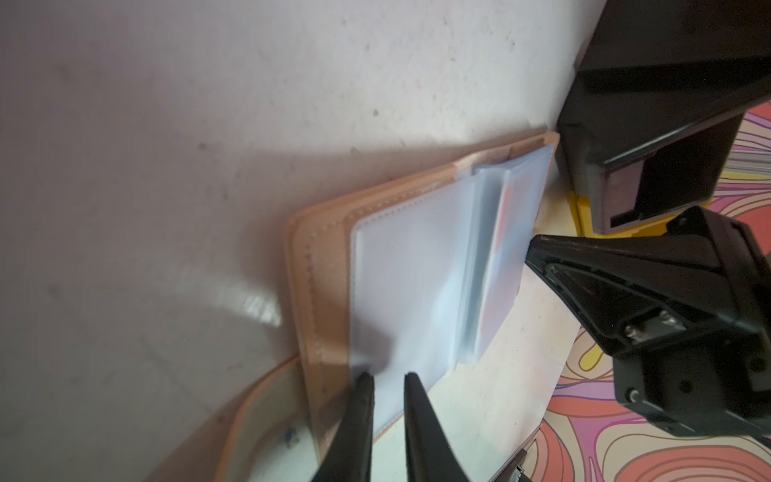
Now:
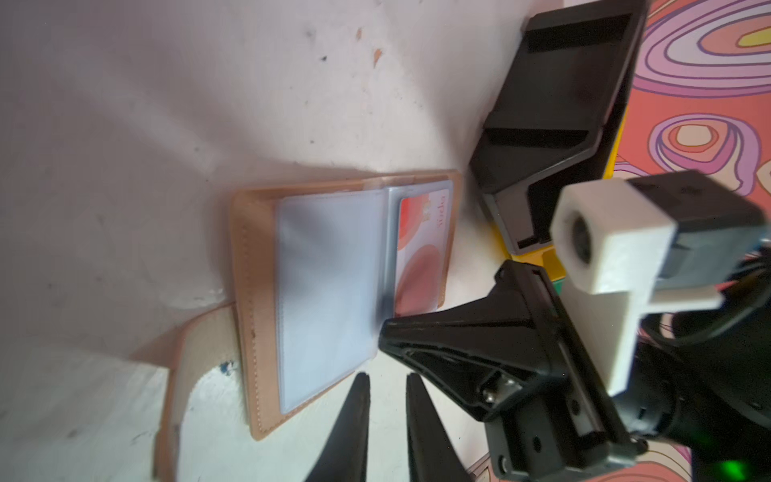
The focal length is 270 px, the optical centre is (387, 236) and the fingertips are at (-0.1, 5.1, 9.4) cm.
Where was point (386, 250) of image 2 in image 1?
[475, 248]
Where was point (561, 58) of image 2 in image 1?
out of view
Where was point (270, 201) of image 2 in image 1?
[343, 222]
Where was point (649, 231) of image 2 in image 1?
out of view
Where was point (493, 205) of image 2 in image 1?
[595, 178]
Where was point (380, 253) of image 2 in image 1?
[469, 253]
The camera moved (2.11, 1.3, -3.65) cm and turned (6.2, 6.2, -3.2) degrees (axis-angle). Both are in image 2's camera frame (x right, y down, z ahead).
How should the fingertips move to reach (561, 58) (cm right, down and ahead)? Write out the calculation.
Match in image 1: out of view, so can't triangulate
Depth by eye ~ 20.0 cm
Right of the camera ~ 13.0 cm
Down from the camera ~ -12.4 cm
Offset = (right, down, depth) - fingertips = (13.0, -12.4, 20.0) - (-0.1, 5.1, 9.4) = (13.1, -17.5, 10.6) cm
Between the fingers? no
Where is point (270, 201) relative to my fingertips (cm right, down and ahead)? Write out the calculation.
Match in image 1: (343, 222)
Lens distortion: small
Corrected for the turn = (343, 222) rotated by (-6.2, -6.2, 3.2) degrees = (312, 248)
Shift in y = 248 - 201 = 47 px
Pixels from centre = 248 - 236 = 12 px
Depth = (focal length * move down - pixels from centre * move ahead) / shift = (270 * 1.3 - 12 * (-3.65)) / 47 = (351 - (-43.8)) / 47 = 394.8 / 47 = 8.4 cm
Right of the camera = (x - centre x) * depth / focal length = (270 - 387) * 8.4 / 270 = -3.6 cm
Down from the camera = (y - centre y) * depth / focal length = (201 - 236) * 8.4 / 270 = -1.1 cm
Offset = (right, down, depth) - fingertips = (-3.6, -1.1, 8.4) - (-0.1, 5.1, 9.4) = (-3.5, -6.2, -1.0) cm
Between the fingers? no
